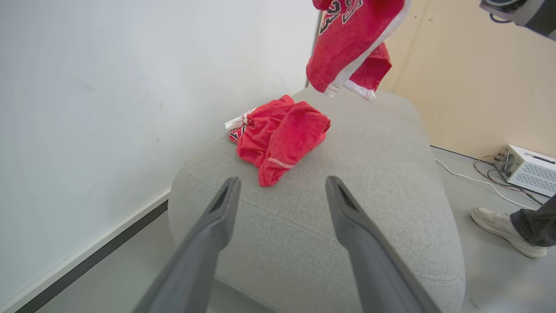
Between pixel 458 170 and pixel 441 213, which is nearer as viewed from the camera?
pixel 441 213

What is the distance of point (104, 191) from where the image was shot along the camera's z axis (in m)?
0.51

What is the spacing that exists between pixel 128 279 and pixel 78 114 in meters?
0.41

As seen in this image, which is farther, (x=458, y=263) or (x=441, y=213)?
(x=441, y=213)

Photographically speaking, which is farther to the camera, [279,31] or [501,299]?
[279,31]

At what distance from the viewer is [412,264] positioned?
301 millimetres

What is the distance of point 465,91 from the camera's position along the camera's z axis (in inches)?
49.71

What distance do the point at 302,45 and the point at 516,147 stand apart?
149.1 cm

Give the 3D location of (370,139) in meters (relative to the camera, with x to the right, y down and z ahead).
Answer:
(0.224, -0.063, 0.518)

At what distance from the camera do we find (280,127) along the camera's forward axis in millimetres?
378

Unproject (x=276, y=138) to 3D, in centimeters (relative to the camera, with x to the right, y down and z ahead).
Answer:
(-0.3, -4.7, 37.1)

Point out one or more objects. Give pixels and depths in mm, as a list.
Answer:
- seat [382,182]: 400 mm

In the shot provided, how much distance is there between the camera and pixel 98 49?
1.313 ft

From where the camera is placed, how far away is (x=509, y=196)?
109.6 centimetres

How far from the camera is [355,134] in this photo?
536 mm

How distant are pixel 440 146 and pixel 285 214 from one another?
160.6 cm

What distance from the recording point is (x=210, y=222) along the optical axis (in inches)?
3.15

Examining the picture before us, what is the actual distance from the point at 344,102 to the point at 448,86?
1050mm
